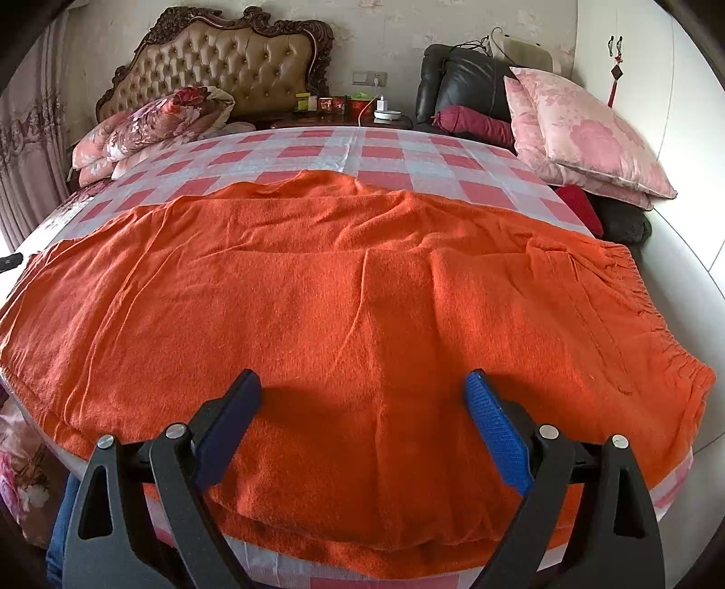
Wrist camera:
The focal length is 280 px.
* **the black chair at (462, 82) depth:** 31.0in.
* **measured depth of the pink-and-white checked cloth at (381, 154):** 12.8in.
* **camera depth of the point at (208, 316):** 4.9in.
